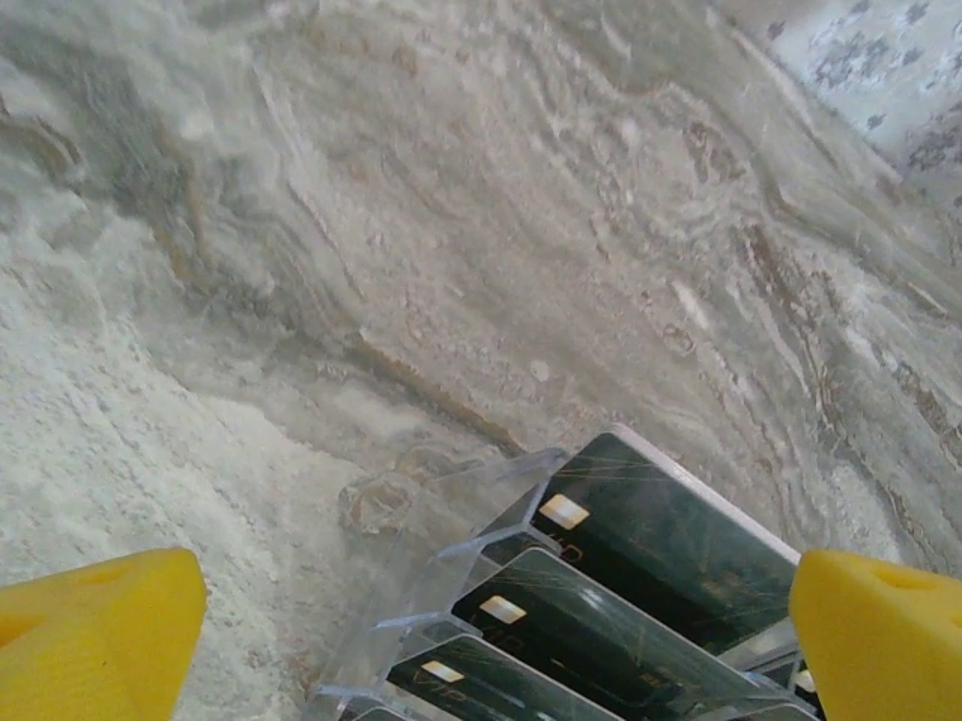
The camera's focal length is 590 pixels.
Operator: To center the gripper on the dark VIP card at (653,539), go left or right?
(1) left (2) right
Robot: 2
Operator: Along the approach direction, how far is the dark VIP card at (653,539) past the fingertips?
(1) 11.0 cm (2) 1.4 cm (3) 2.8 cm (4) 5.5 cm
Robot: 4
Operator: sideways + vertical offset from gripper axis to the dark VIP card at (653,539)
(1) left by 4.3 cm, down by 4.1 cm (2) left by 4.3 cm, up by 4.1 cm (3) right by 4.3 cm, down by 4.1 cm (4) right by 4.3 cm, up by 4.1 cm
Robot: 3
